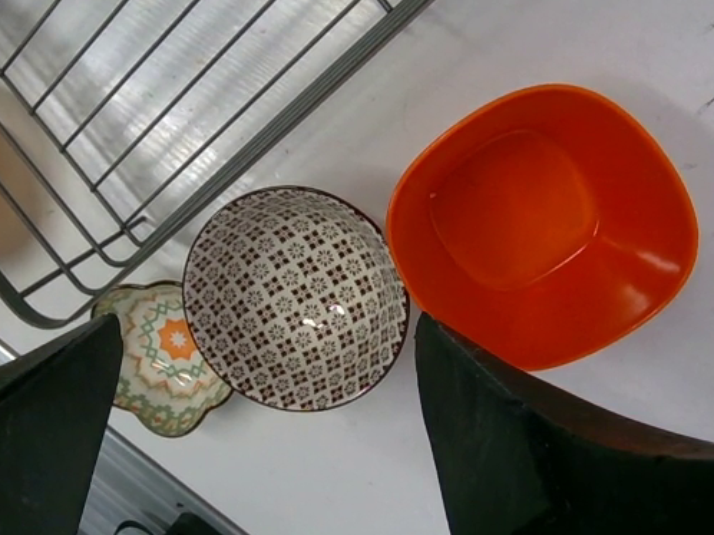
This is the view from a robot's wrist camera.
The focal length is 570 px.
### right or left: where does the scalloped floral bowl at [152, 356] have to go to get to the red-orange bowl at [539, 220]?
right

### quick one: does the grey-brown patterned bowl at [296, 297] move right or left to get to the scalloped floral bowl at [152, 356]?
left

### Which direction on screen, down or up, brings the scalloped floral bowl at [152, 356] to the rack at [175, 106]?
up

### Which way along the left-right axis of the frame is the hand from the rack at [175, 106]?
right

